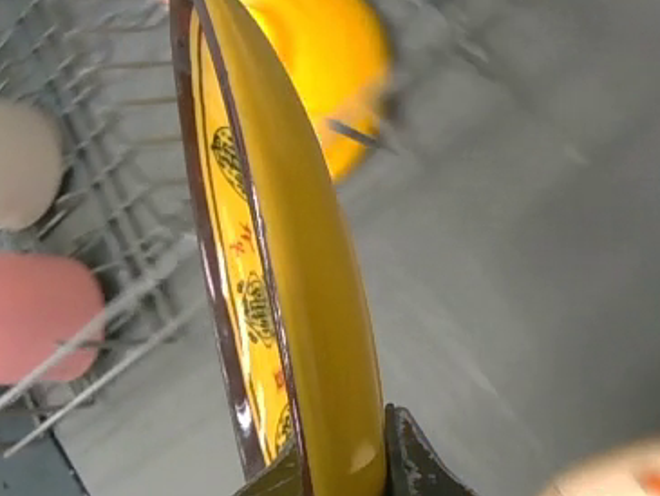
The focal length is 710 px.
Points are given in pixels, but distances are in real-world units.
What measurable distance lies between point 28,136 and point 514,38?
1.039 ft

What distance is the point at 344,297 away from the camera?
0.338ft

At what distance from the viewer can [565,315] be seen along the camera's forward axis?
330 millimetres

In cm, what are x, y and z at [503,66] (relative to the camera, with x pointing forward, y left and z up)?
(35.8, -8.7, 9.0)

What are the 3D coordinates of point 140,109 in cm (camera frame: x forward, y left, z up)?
(48.0, 12.2, 8.8)

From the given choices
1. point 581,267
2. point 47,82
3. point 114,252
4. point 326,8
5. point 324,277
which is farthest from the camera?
point 47,82

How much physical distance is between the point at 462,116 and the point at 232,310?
0.200m

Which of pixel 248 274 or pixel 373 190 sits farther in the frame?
pixel 373 190

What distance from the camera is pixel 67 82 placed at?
51.4cm

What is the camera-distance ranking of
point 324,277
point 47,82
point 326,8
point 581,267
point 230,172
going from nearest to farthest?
1. point 324,277
2. point 230,172
3. point 581,267
4. point 326,8
5. point 47,82

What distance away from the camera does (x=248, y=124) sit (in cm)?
10.6

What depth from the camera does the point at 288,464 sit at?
10.7cm

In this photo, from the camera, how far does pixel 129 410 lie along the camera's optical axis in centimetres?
46.5

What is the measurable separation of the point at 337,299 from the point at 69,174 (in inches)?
17.57

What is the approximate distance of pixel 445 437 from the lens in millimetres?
354

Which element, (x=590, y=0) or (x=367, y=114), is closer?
(x=590, y=0)

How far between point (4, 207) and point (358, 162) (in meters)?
0.247

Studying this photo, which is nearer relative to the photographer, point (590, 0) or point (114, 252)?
point (590, 0)

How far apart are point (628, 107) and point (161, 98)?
28.2 cm

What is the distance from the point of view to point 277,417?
0.662ft

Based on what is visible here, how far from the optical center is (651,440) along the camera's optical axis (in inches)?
11.93

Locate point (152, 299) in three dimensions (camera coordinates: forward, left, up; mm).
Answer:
(459, 112, -34)

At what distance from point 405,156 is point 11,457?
14.22 inches
